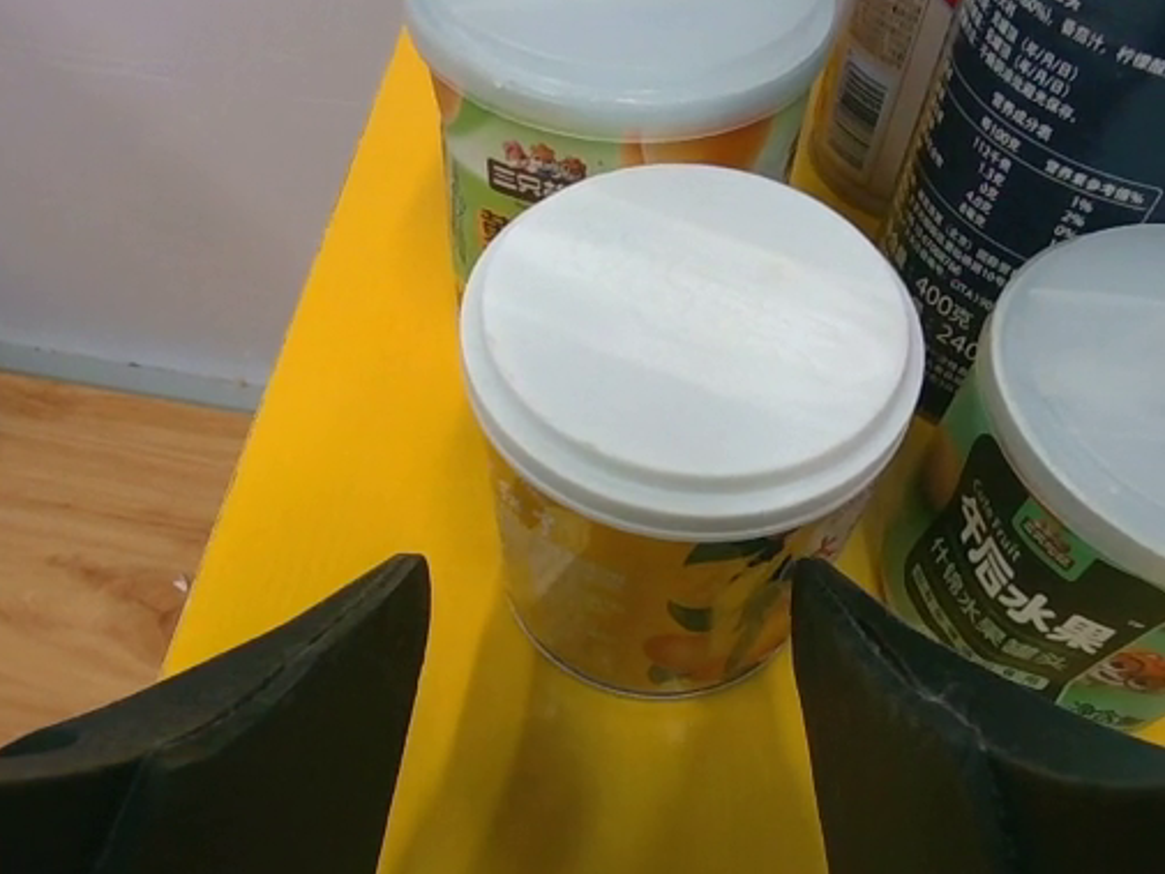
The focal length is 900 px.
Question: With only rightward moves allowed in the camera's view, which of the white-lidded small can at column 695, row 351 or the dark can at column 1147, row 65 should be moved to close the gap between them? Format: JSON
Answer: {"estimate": "the white-lidded small can"}

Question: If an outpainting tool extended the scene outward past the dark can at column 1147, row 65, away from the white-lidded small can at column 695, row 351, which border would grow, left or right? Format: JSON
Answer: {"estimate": "right"}

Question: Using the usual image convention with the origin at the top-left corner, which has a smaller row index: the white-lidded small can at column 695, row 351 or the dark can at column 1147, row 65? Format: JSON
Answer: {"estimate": "the dark can"}

